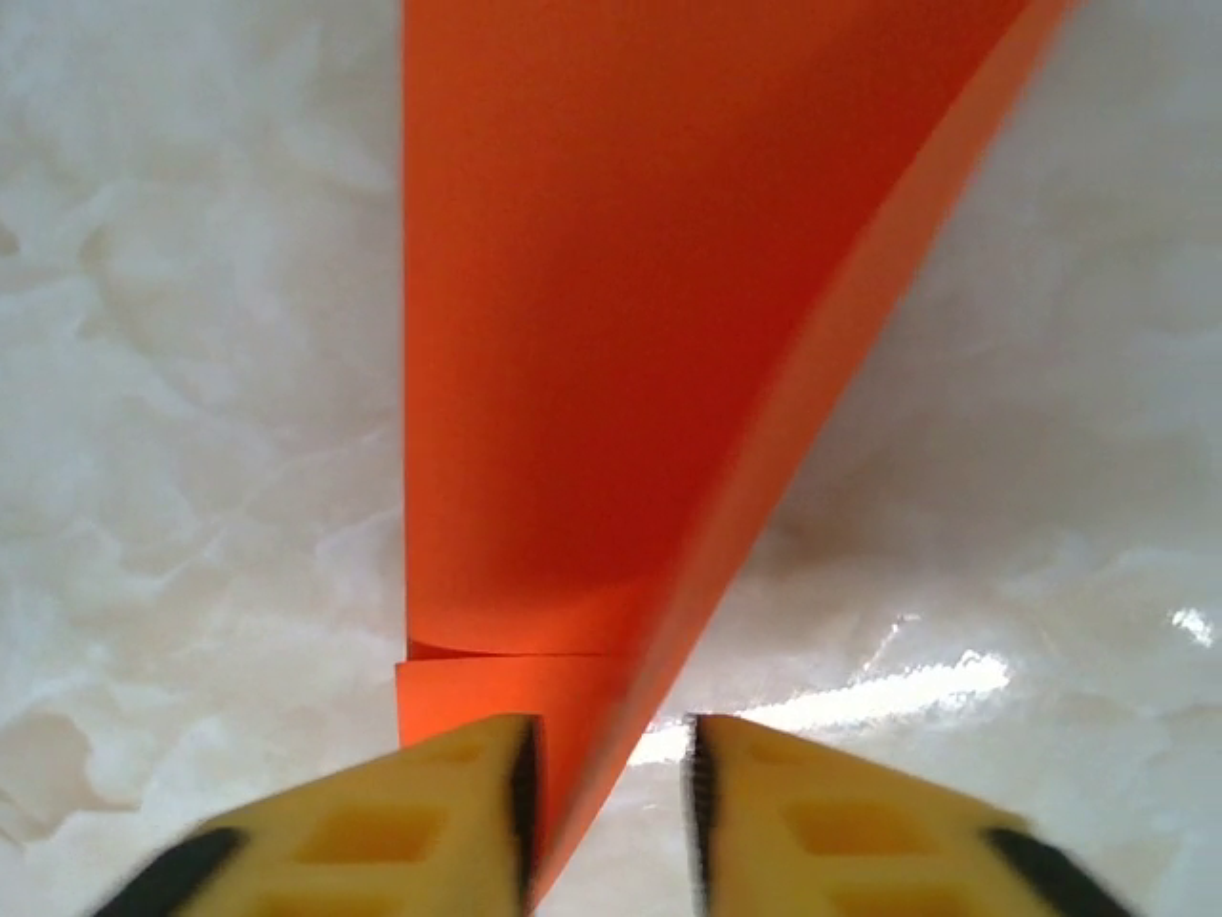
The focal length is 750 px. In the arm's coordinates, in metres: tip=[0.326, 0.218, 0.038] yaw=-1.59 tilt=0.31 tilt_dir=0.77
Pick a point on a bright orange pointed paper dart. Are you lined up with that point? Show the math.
Bright orange pointed paper dart: pixel (676, 201)
Where the gripper would land: (653, 647)
Offset right in the image ≈ 0.003 m
Offset up in the image ≈ 0.068 m
Image right, in the arm's axes = (cos(yaw), sin(yaw)) = (cos(-1.59), sin(-1.59)) = (-0.019, -1.000)
Image up, in the arm's axes = (-sin(yaw), cos(yaw)) = (1.000, -0.019)
Move = offset right × image right + offset up × image up = 0.003 × (-0.019, -1.000) + 0.068 × (1.000, -0.019) = (0.068, -0.004) m
New position = tip + move = (0.326, 0.218) + (0.068, -0.004) = (0.394, 0.214) m
Distance to move = √(0.068² + (-0.004)²) = 0.068 m
Lined up (within 0.02 m)? 0.068 ≥ 0.02, so no
